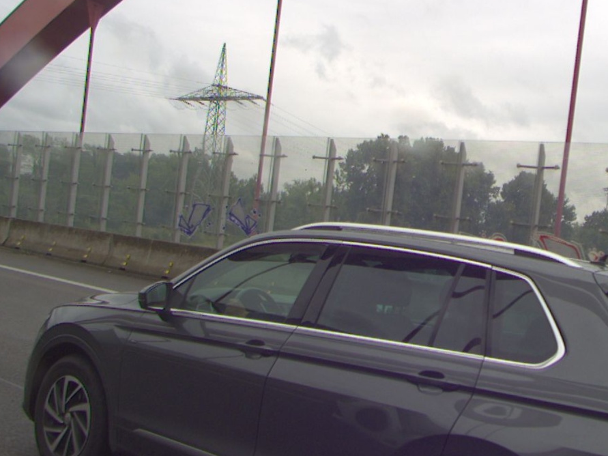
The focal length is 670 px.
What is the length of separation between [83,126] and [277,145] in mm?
11912

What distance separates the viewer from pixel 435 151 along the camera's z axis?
75.1m

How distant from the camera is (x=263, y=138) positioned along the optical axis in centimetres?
1961

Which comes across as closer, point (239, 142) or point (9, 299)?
point (9, 299)

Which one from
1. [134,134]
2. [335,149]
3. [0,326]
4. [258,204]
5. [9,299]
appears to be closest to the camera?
[0,326]

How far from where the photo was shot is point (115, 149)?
2431cm

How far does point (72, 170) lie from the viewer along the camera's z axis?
26.0m

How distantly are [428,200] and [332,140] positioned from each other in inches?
2316

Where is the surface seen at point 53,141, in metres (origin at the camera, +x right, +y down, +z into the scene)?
(-8.93, -2.99, 27.50)

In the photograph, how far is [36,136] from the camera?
90.5 feet

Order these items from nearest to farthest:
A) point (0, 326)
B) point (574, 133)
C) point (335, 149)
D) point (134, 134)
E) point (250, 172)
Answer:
point (0, 326)
point (574, 133)
point (335, 149)
point (250, 172)
point (134, 134)

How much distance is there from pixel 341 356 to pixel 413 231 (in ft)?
218

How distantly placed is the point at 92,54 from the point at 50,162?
4334 millimetres

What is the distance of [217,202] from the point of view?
68.0 ft

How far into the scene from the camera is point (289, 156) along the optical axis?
18924mm

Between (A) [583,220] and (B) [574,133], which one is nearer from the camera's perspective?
(A) [583,220]

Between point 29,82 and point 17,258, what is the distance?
1302 centimetres

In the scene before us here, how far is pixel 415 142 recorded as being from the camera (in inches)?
3109

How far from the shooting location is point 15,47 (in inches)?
1218

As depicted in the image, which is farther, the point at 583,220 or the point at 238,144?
the point at 238,144

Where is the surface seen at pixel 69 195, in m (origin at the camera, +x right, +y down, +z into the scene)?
(-7.96, -1.04, 26.05)

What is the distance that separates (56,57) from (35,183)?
6591 mm

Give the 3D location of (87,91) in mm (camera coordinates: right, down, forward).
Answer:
(-7981, -4956, 28329)
